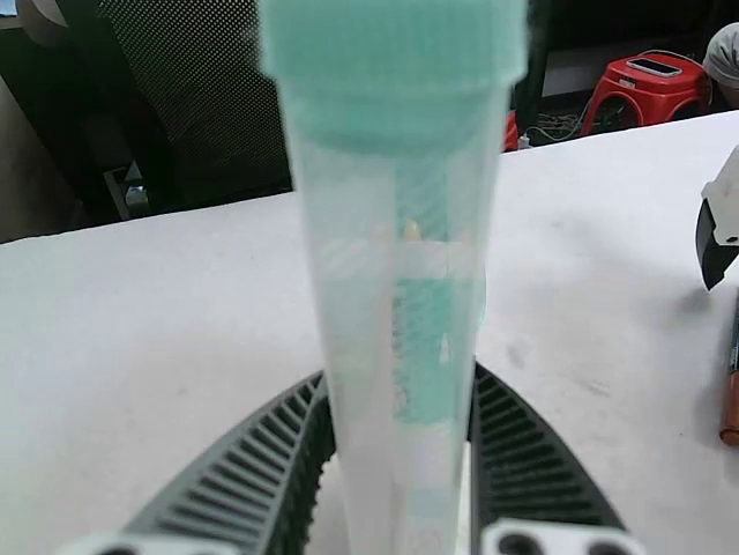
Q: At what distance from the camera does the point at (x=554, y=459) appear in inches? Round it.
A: ~5 in
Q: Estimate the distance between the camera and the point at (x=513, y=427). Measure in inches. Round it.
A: ~6 in
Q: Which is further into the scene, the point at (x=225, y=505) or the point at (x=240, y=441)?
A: The point at (x=240, y=441)
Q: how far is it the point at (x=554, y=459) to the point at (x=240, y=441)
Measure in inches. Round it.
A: ~3 in
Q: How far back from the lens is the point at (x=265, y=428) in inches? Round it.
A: ~6 in
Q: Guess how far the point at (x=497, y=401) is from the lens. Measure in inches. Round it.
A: ~6 in
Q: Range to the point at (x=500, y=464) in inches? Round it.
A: ~5 in
